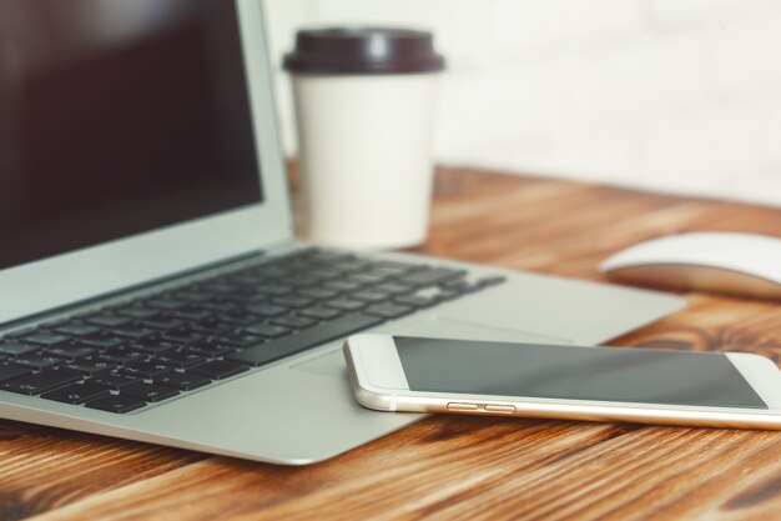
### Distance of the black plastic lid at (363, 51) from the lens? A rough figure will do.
30 inches

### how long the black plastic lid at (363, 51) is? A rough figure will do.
3 inches

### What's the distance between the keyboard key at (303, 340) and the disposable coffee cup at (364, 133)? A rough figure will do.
8 inches

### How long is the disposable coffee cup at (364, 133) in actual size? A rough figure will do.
4 inches

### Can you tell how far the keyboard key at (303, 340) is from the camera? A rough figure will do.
24 inches

